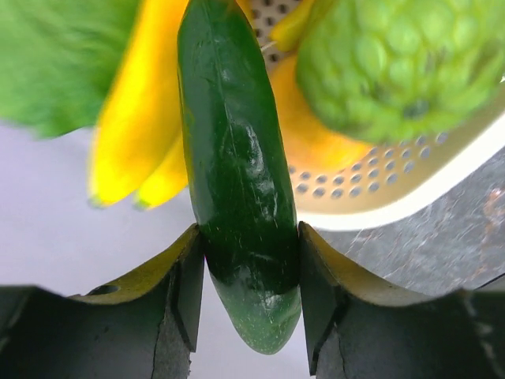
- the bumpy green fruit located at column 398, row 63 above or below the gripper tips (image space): Above
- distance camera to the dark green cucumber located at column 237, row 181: 0.113m
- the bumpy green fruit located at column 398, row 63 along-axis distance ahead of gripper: 0.010m
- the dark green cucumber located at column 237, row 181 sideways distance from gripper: Left 0.006m
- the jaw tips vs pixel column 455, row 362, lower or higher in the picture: Higher
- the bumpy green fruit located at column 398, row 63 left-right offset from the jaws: Right 0.046m
